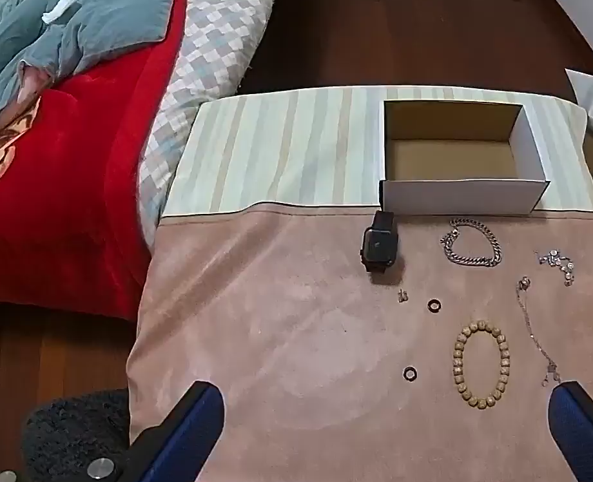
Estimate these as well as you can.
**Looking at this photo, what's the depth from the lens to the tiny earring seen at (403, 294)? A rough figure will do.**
0.39 metres

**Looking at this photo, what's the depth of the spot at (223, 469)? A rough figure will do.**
0.35 metres

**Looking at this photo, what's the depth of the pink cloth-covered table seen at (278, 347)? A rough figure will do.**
0.40 metres

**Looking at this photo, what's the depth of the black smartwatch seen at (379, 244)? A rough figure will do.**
0.38 metres

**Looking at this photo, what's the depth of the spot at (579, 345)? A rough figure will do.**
0.33 metres

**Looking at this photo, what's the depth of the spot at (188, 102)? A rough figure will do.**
0.58 metres

